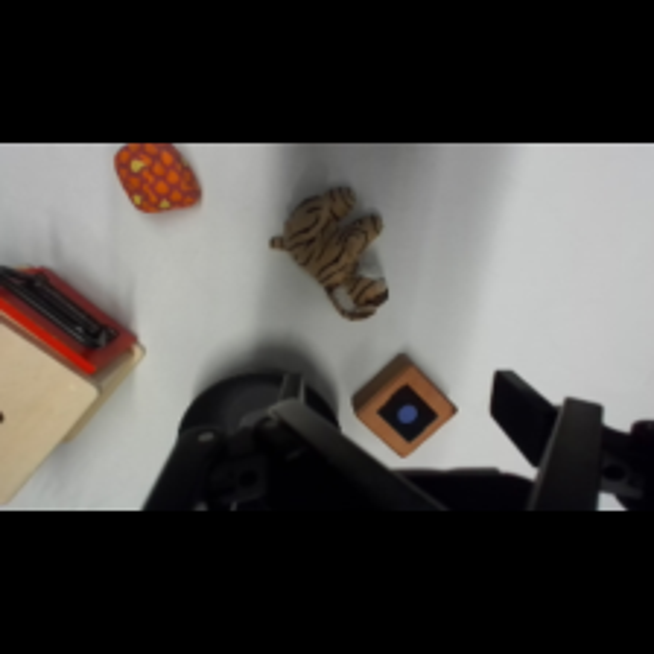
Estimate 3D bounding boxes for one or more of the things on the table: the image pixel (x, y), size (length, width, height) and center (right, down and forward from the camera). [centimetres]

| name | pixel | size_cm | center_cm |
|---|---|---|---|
| tiger plush toy | [313, 235] | [12.3, 9.5, 7.5] | [2.0, -7.5, 36.0] |
| orange wooden block | [401, 407] | [9.6, 9.0, 3.7] | [9.0, 9.3, 42.6] |

